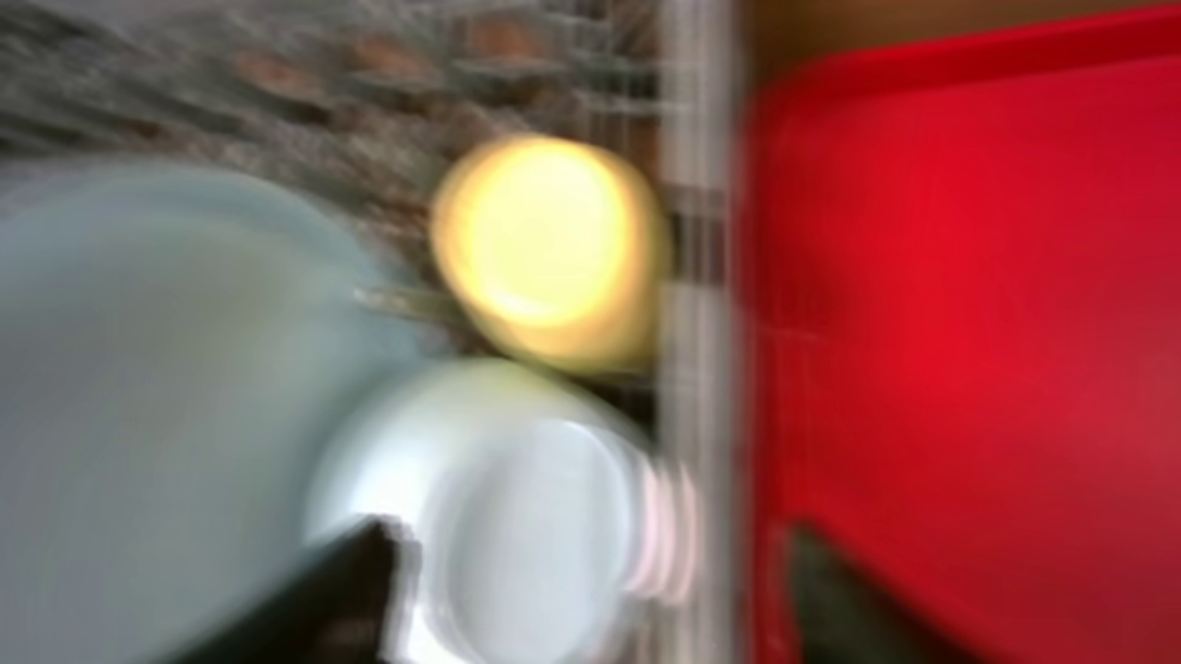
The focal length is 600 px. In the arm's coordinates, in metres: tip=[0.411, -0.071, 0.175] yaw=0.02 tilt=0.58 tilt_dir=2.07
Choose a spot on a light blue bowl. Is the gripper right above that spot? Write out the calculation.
Light blue bowl: at (185, 388)
Going straight down, the gripper lands at: (668, 466)
Offset right in the picture: about -0.210 m
Offset up in the picture: about 0.017 m
Picture right, in the arm's axes = (cos(yaw), sin(yaw)) = (cos(0.02), sin(0.02)) = (1.000, 0.020)
Picture up, in the arm's axes = (-sin(yaw), cos(yaw)) = (-0.020, 1.000)
Move = offset right * picture right + offset up * picture up = -0.210 * (1.000, 0.020) + 0.017 * (-0.020, 1.000) = (-0.210, 0.013) m
New position = tip + move = (0.411, -0.071) + (-0.210, 0.013) = (0.201, -0.058) m
Length of the move = sqrt((-0.210)^2 + 0.013^2) = 0.210 m
Lined up (within 0.02 m)? 0.210 >= 0.02, so no
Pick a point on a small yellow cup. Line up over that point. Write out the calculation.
Small yellow cup: at (548, 249)
Going straight down, the gripper lands at: (668, 466)
Offset right in the picture: about -0.032 m
Offset up in the picture: about 0.061 m
Picture right, in the arm's axes = (cos(yaw), sin(yaw)) = (cos(0.02), sin(0.02)) = (1.000, 0.020)
Picture up, in the arm's axes = (-sin(yaw), cos(yaw)) = (-0.020, 1.000)
Move = offset right * picture right + offset up * picture up = -0.032 * (1.000, 0.020) + 0.061 * (-0.020, 1.000) = (-0.033, 0.060) m
New position = tip + move = (0.411, -0.071) + (-0.033, 0.060) = (0.378, -0.011) m
Length of the move = sqrt((-0.033)^2 + 0.060^2) = 0.068 m
Already lined up (within 0.02 m)? 0.068 >= 0.02, so no
